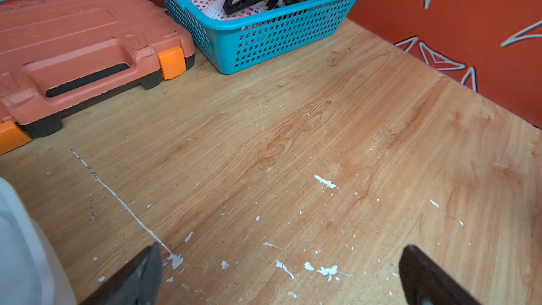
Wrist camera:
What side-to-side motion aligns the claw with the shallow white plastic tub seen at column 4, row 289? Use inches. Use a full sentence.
Lining my fingers up with the shallow white plastic tub seen at column 4, row 289 takes a sideways move of 6.3 inches to the left.
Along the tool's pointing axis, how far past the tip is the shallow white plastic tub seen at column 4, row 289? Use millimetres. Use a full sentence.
Along the gripper's pointing direction, the shallow white plastic tub seen at column 4, row 289 lies ahead of the fingertips by 20 millimetres.
